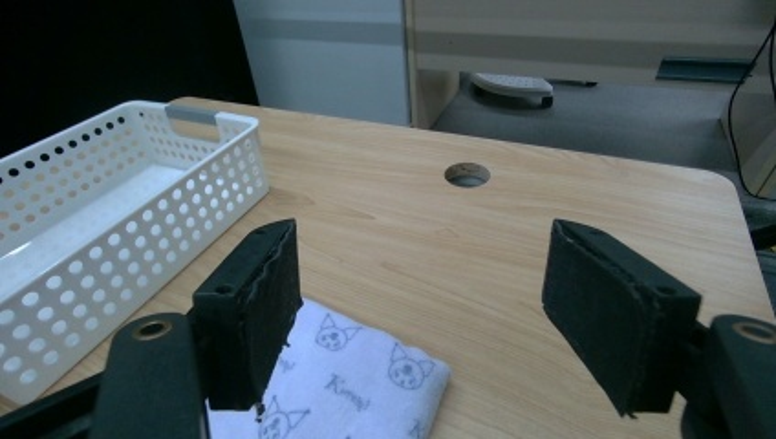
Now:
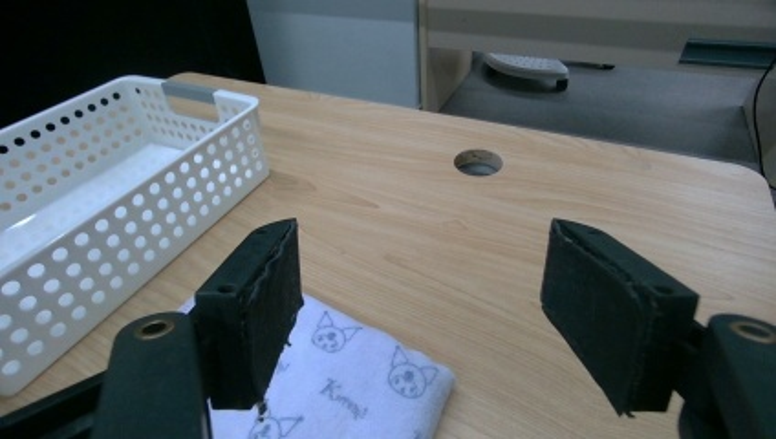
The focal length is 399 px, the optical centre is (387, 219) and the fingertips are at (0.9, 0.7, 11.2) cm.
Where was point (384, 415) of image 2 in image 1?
[385, 406]
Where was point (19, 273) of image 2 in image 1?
[38, 284]
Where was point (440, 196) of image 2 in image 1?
[432, 207]
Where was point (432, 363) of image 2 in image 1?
[429, 357]
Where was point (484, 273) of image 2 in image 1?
[475, 276]
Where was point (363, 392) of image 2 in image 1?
[365, 386]
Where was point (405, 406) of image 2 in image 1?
[405, 397]
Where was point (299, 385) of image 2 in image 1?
[305, 381]
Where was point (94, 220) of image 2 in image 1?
[107, 234]
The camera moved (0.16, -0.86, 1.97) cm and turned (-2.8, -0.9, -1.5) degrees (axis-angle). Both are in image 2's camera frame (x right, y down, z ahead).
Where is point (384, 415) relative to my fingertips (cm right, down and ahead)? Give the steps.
In image 1: (385, 406)
Lens distortion: small
Without the rotation = (385, 406) rotated by (2.8, 0.9, 1.5) degrees = (387, 383)
Disparity in y = 383 − 415 = -32 px
Pixels from centre = 383 − 219 = 164 px
Depth = (focal length × move down − pixels from centre × move ahead) ÷ disparity = (399 × (-0.86) − 164 × 1.97) ÷ (-32) = (-343.14 − 323.08) ÷ (-32) = -666.22 ÷ (-32) = 20.8 cm
Right of the camera = (x − centre x) × depth ÷ focal length = (384 − 387) × 20.8 ÷ 399 = -0.2 cm
Down from the camera = (y − centre y) × depth ÷ focal length = (415 − 219) × 20.8 ÷ 399 = 10.2 cm
Offset = (right, down, depth) − fingertips = (-0.2, 10.2, 20.8) − (0.9, 0.7, 11.2) = (-1.1, 9.5, 9.6) cm
Would the fingertips close on that exact spot? no
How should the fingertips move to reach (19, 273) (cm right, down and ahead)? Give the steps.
In image 1: (38, 284)
Lens distortion: small
Without the rotation = (38, 284) rotated by (2.8, 0.9, 1.5) degrees = (50, 255)
Disparity in x = 50 − 19 = 31 px
Pixels from centre = 50 − 387 = -337 px
Depth = (focal length × move right − pixels from centre × move ahead) ÷ disparity = (399 × 0.16 − (-337) × 1.97) ÷ 31 = (63.84 − (-663.89)) ÷ 31 = 727.73 ÷ 31 = 23.5 cm
Right of the camera ≈ -21.9 cm
Down from the camera ≈ 3.2 cm
Offset = (right, down, depth) − fingertips = (-21.9, 3.2, 23.5) − (0.9, 0.7, 11.2) = (-22.8, 2.5, 12.3) cm
Would the fingertips close on that exact spot? no
